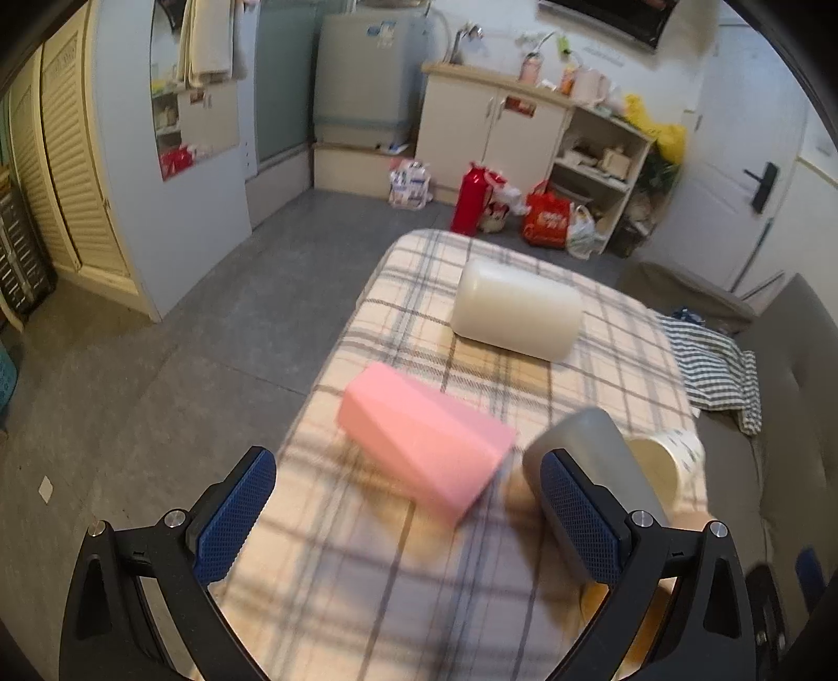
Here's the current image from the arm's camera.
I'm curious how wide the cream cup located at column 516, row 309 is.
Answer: About 6.8 cm across.
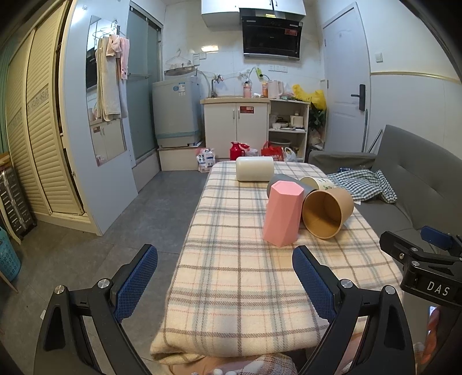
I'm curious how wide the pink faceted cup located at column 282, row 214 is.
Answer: About 5.5 cm across.
